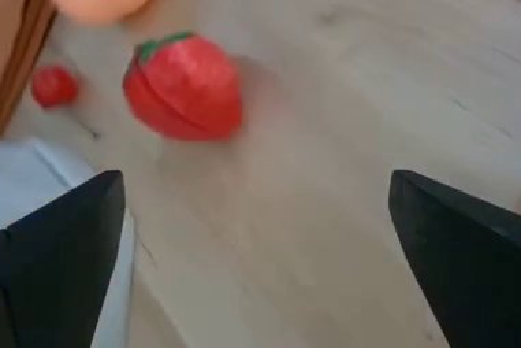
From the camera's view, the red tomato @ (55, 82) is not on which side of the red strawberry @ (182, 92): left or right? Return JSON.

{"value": "right"}

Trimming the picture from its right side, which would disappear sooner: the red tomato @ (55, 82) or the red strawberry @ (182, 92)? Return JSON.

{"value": "the red strawberry"}

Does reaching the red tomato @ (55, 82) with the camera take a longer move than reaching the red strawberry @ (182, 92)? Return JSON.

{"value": "yes"}

